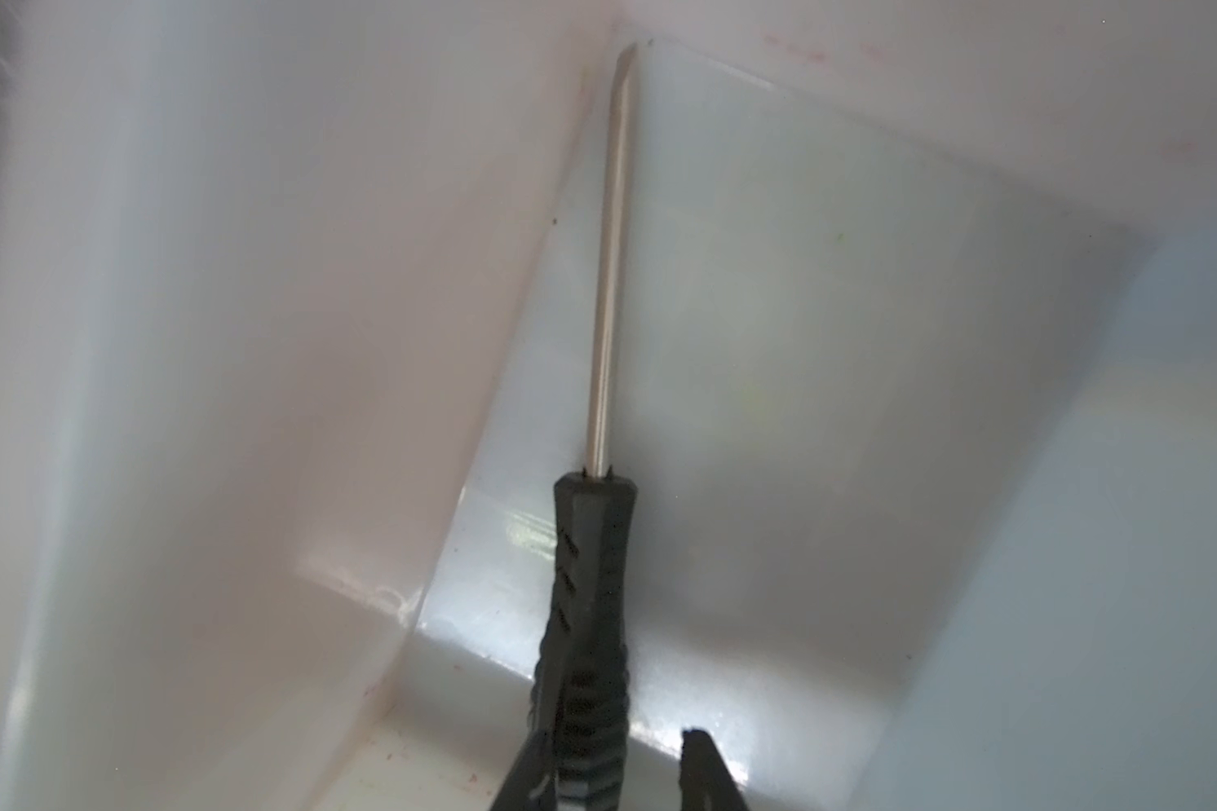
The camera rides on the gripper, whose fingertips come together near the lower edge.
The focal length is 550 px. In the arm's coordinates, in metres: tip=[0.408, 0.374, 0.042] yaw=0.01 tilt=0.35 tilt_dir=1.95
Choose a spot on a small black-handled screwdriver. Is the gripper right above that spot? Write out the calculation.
Small black-handled screwdriver: at (579, 676)
Going straight down, the gripper lands at: (632, 735)
Error right in the image ≈ -0.010 m
Error up in the image ≈ 0.012 m
Image right, in the arm's axes = (cos(yaw), sin(yaw)) = (cos(0.01), sin(0.01)) = (1.000, 0.010)
Image up, in the arm's axes = (-sin(yaw), cos(yaw)) = (-0.010, 1.000)
Move = error right × image right + error up × image up = -0.010 × (1.000, 0.010) + 0.012 × (-0.010, 1.000) = (-0.010, 0.012) m
Target = tip + move = (0.408, 0.374) + (-0.010, 0.012) = (0.398, 0.386) m
Length of the move = √((-0.010)² + 0.012²) = 0.016 m
Lined up (within 0.02 m)? 0.016 < 0.02, so yes
